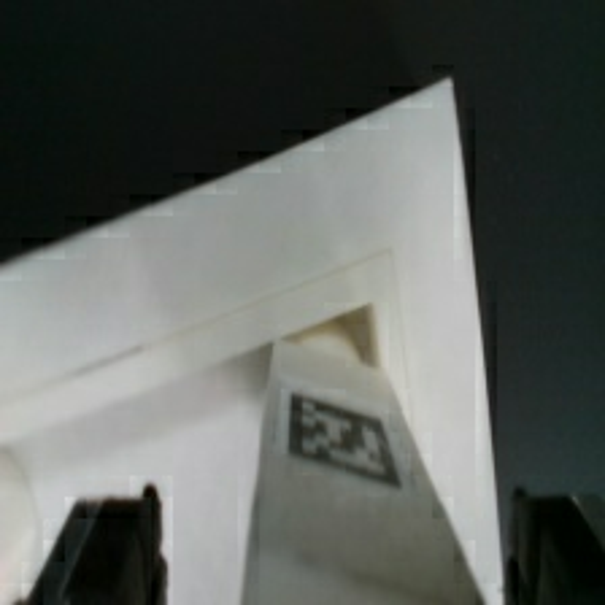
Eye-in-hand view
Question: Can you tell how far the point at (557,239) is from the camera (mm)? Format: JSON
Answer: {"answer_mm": 140}

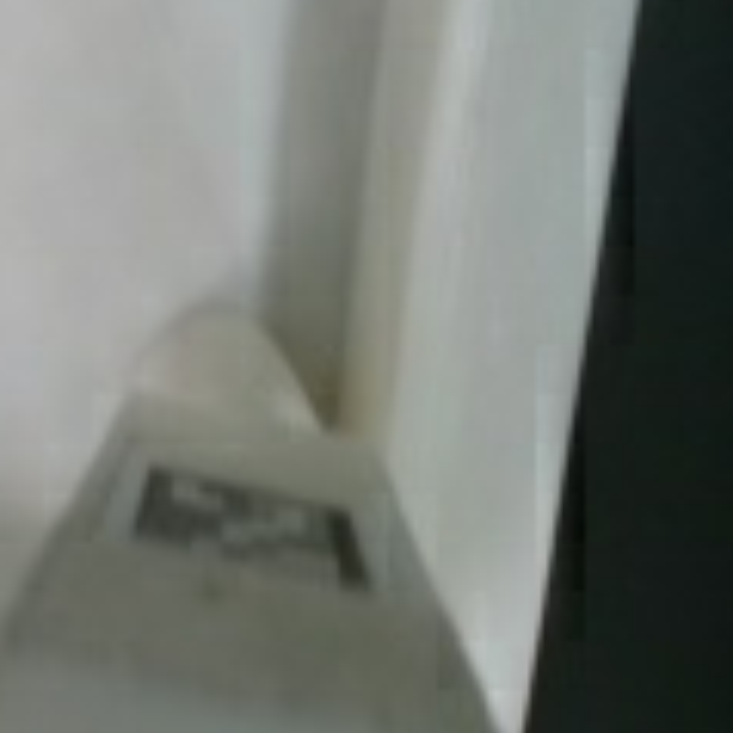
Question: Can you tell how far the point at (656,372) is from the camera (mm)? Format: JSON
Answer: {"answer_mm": 178}

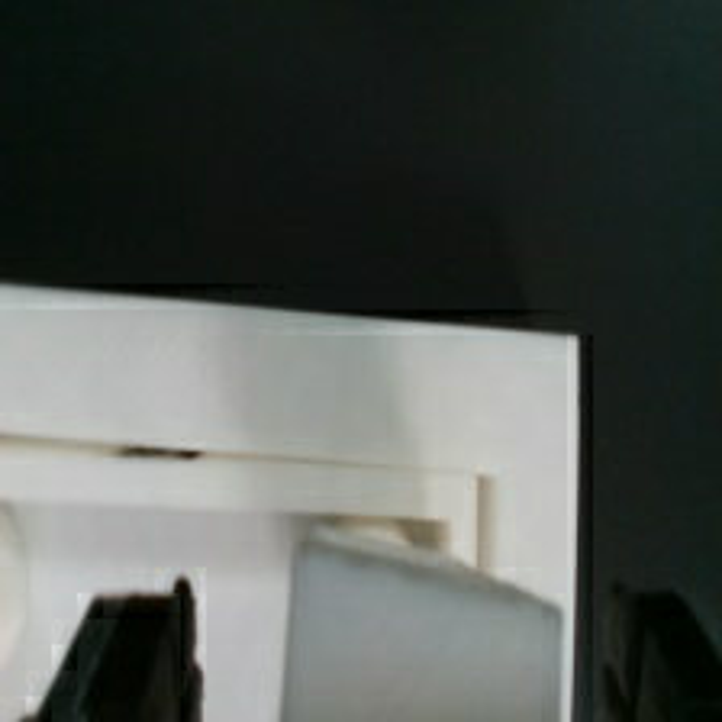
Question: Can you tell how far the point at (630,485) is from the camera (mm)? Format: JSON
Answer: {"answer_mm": 151}

